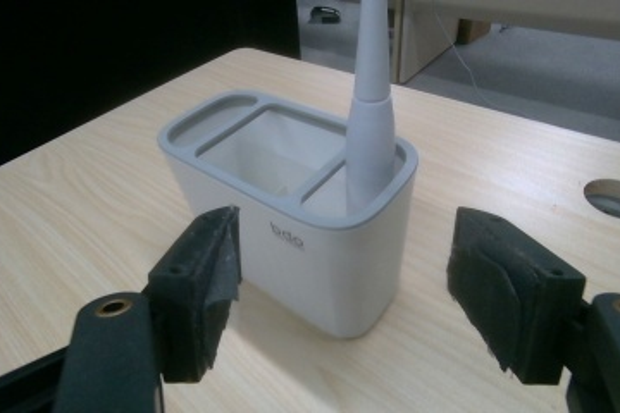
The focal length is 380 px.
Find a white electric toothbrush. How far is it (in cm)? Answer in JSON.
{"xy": [371, 124], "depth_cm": 16.3}
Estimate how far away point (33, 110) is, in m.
0.846
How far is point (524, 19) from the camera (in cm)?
134.0
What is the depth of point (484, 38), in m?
2.078
